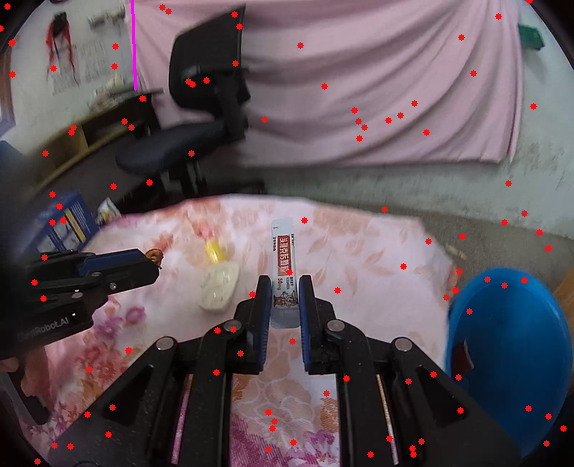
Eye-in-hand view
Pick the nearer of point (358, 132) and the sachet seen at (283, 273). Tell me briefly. the sachet seen at (283, 273)
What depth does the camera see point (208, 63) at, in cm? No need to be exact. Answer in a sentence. That's 65 cm.
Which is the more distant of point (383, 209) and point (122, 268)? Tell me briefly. Probably point (383, 209).
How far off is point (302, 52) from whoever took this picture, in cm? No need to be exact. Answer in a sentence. It's about 66 cm away.
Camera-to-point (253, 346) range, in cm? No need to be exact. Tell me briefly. Close to 7 cm.
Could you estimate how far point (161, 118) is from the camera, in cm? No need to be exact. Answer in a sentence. I'd estimate 87 cm.
